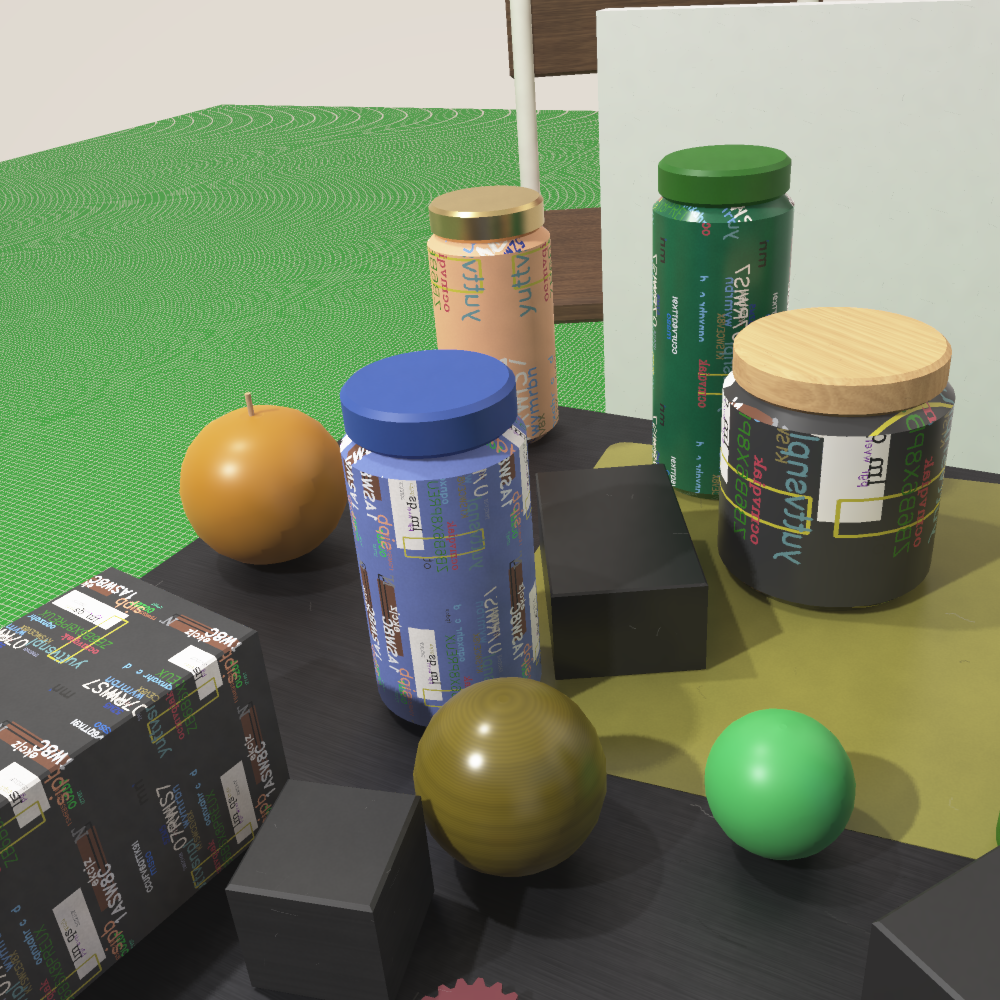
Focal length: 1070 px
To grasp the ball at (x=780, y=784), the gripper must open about 0.041 m.
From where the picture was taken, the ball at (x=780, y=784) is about 0.293 m away.
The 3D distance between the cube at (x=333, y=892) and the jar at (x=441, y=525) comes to 0.112 m.
